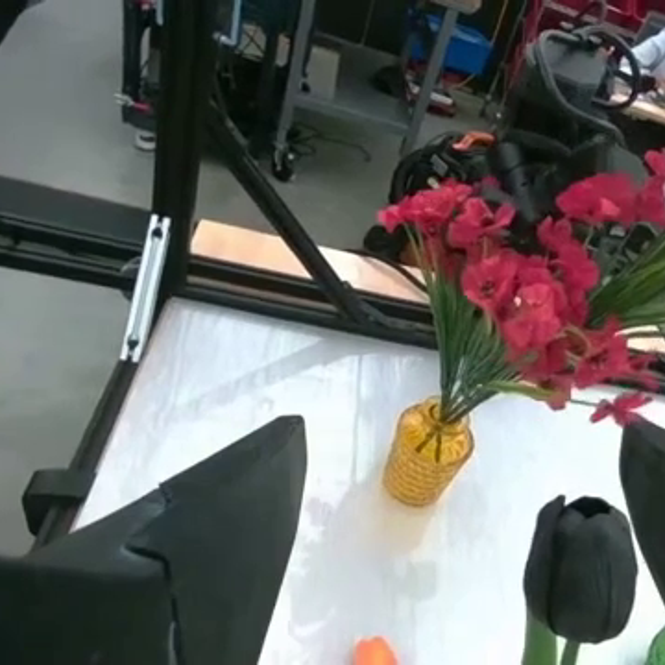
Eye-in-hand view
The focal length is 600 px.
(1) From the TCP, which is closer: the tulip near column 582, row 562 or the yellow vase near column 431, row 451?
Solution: That would be the tulip.
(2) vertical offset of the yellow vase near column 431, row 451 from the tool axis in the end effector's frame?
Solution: You'd move 22.4 cm down.
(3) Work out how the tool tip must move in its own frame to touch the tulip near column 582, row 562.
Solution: It's 4.0 cm right, 6.8 cm down and 4.4 cm forward in the gripper's frame.
